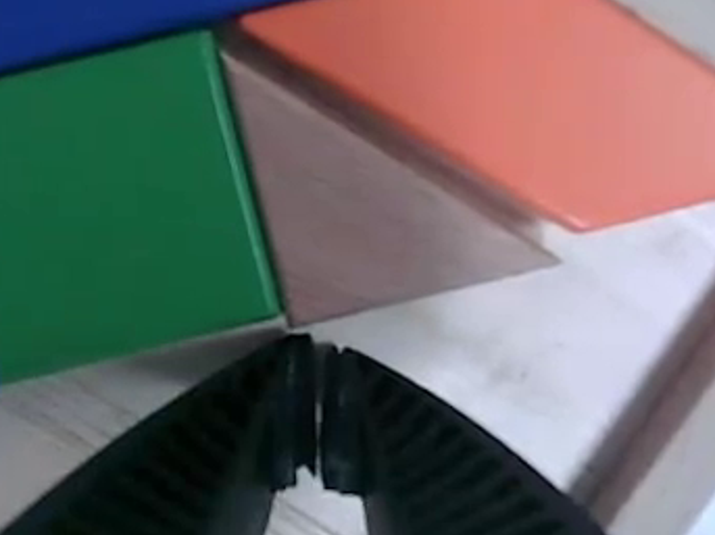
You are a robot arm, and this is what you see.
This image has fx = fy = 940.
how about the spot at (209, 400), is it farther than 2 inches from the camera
yes

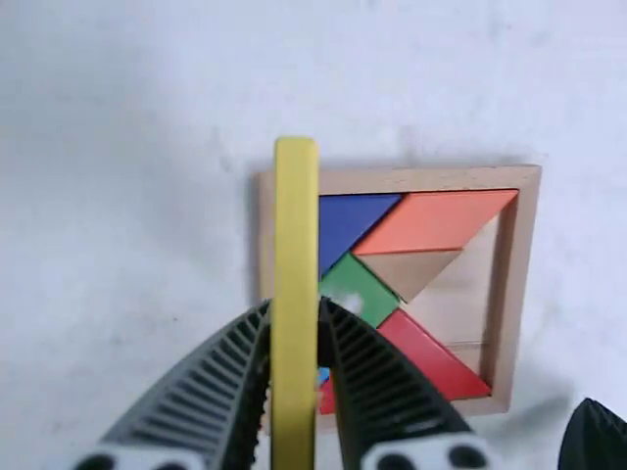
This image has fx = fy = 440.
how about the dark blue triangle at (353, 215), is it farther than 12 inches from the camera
no

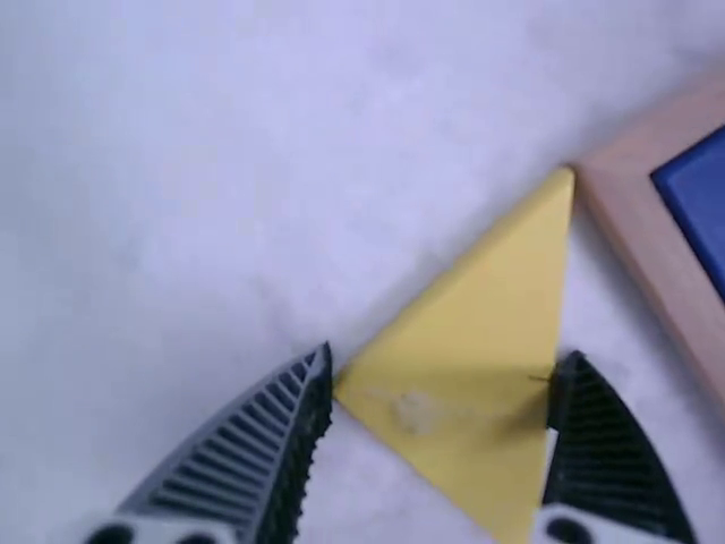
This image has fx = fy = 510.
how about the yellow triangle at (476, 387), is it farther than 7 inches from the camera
no

